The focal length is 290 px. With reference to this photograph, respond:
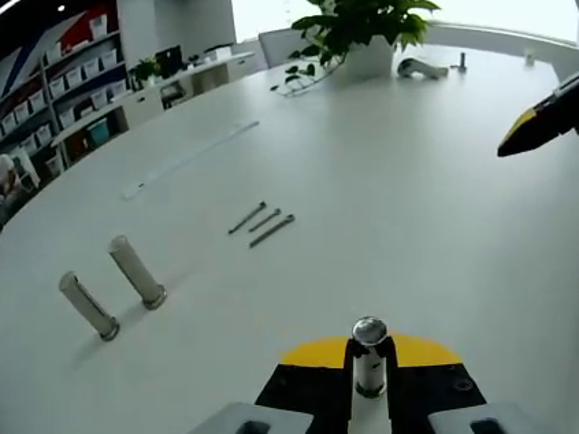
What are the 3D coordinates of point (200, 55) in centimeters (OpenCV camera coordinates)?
(-132.9, -210.4, 336.0)

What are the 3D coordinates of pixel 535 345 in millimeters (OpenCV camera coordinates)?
(149, 86, 120)

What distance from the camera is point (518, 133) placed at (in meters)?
0.162

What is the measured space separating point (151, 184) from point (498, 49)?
2365mm

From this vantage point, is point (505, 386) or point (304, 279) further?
point (304, 279)

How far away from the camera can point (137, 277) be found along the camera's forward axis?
0.212 meters

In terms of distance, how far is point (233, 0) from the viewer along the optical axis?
3333 mm

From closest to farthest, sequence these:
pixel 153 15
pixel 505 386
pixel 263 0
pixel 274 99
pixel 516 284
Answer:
pixel 505 386, pixel 516 284, pixel 274 99, pixel 263 0, pixel 153 15

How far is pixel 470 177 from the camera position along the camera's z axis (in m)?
0.276

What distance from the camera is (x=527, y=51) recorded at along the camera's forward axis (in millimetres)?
939

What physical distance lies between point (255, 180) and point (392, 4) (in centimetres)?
64.1

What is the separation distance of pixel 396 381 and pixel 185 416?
5.98 inches

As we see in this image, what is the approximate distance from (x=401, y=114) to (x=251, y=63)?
3.031 metres

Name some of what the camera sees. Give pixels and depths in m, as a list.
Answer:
- potted plant [366,13]: 0.624 m
- pin [371,355]: 0.106 m

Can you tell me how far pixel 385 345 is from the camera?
10.3 centimetres

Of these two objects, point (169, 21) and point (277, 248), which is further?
point (169, 21)

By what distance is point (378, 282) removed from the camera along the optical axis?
20.0 cm

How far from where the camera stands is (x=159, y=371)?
0.178m
